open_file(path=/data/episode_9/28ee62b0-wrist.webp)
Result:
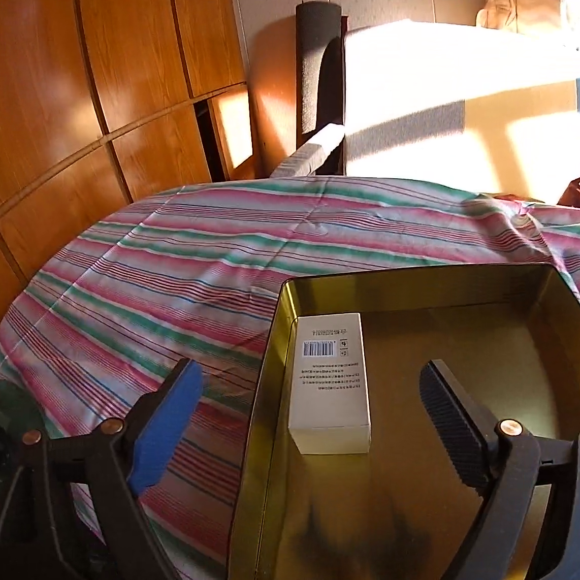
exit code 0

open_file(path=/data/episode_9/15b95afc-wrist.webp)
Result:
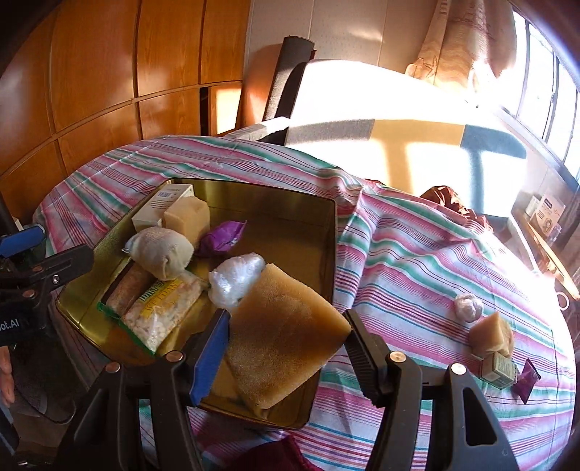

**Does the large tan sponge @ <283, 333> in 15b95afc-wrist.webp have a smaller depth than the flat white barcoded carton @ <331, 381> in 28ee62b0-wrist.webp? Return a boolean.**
True

